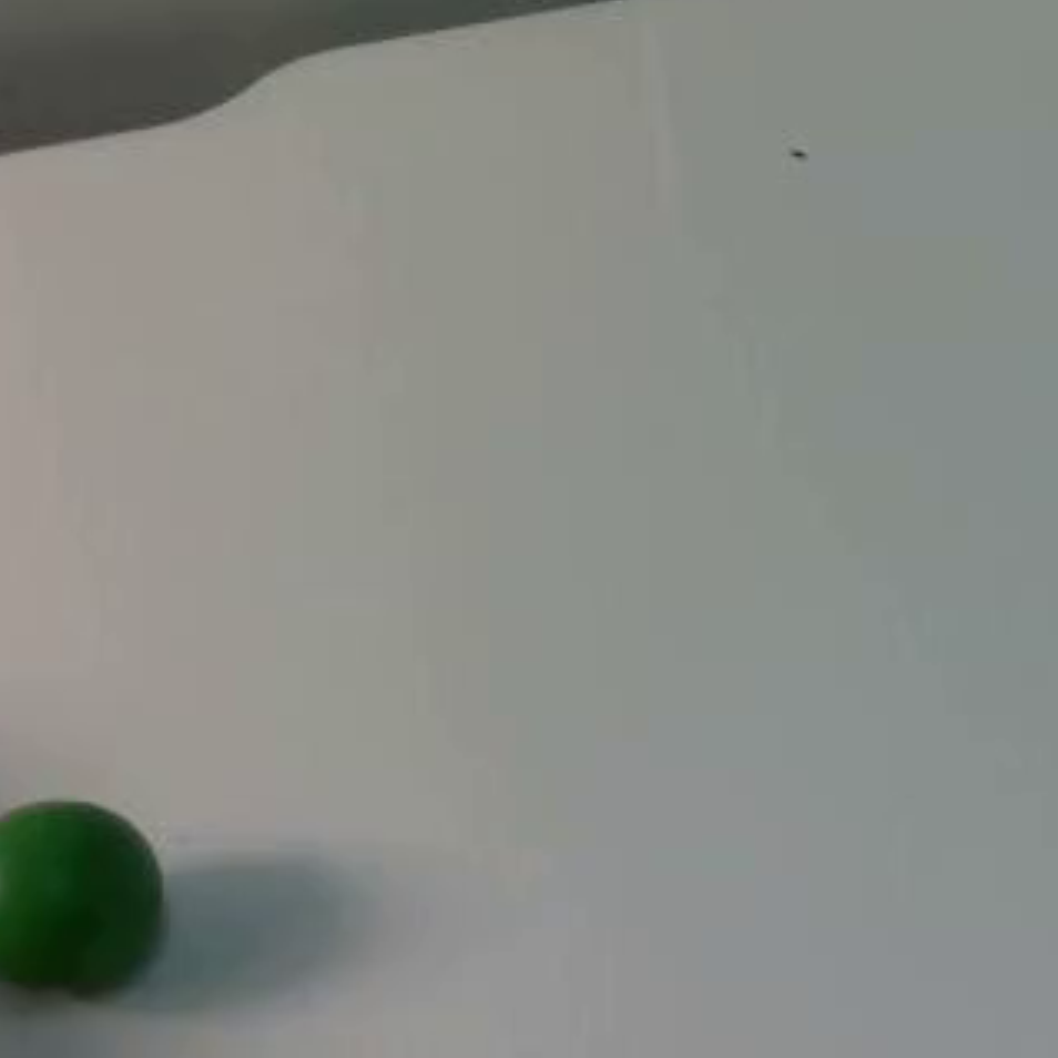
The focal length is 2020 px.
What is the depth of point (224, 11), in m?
0.758
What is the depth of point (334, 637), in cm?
54.2
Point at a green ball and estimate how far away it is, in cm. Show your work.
Pixel: (58, 893)
Edges: (58, 803), (58, 986)
Size in pixels = 986 - 803 = 183 px
True size: about 4.1 cm
Depth = focal length * true size / size in pixels = 2020 * 4.1 / 183 = 45.3 cm
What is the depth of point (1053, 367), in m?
0.591
